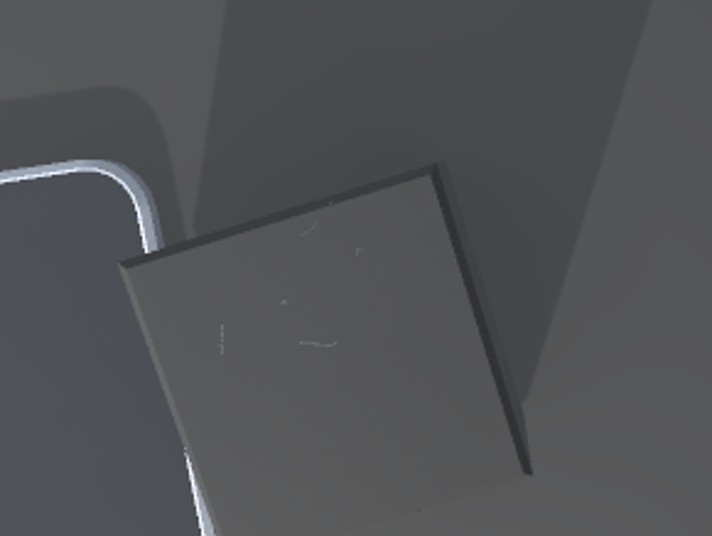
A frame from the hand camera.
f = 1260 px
Identify the one closer to the camera: the point at (322, 517) or the point at (676, 38).
Answer: point at (322, 517)
Need depth of the point at (600, 30) from the camera. In cm, please.
Answer: 23.4
Estimate the camera's range to the point at (497, 77). In cm, please.
Answer: 23.7
Looking at this photo, what's the depth of the point at (160, 532)? In cm, please.
Answer: 24.3
